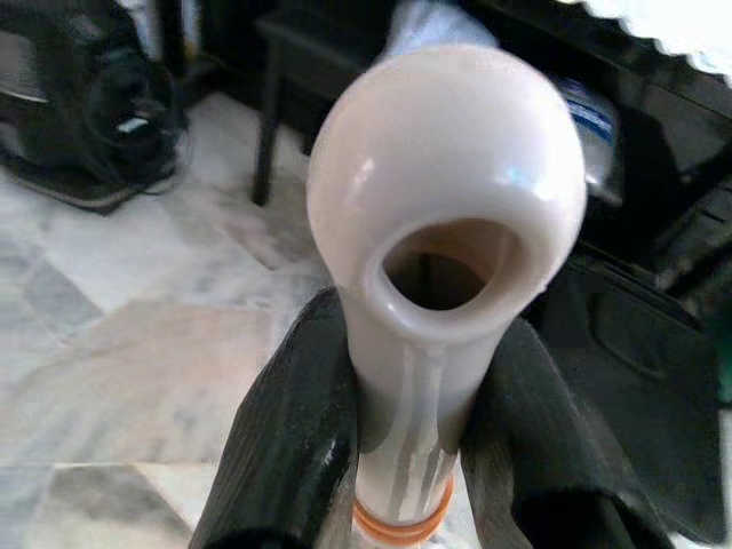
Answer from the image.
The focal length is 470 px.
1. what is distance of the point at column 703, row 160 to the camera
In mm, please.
908
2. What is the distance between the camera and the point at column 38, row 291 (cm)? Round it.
83
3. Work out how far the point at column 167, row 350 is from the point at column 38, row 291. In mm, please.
255
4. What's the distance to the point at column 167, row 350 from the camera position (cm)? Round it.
83
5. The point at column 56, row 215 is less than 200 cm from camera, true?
yes
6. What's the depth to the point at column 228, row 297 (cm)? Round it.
91
